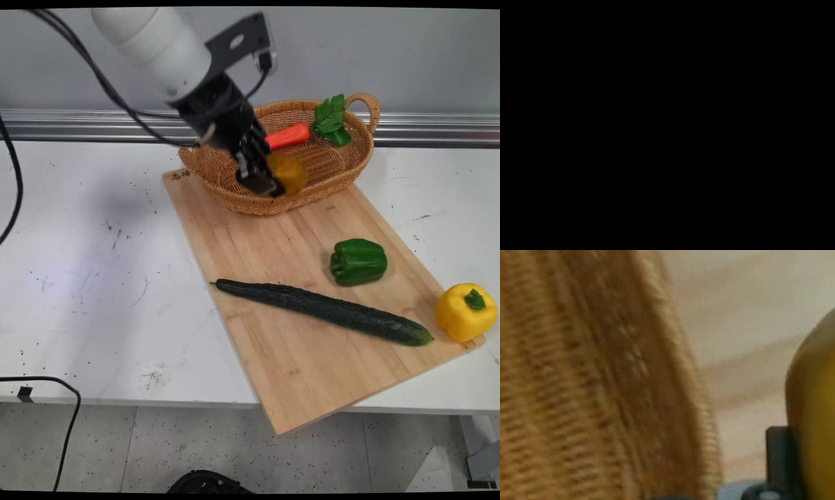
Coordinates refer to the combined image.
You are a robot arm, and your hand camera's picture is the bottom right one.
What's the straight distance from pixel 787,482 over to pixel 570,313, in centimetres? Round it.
26 centimetres.
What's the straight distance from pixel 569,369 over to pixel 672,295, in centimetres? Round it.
6 centimetres.
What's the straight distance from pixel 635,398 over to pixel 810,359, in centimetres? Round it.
21 centimetres.
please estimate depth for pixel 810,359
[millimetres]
158 millimetres.
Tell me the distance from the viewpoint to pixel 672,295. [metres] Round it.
0.39 metres.
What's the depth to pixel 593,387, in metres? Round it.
0.38 metres.
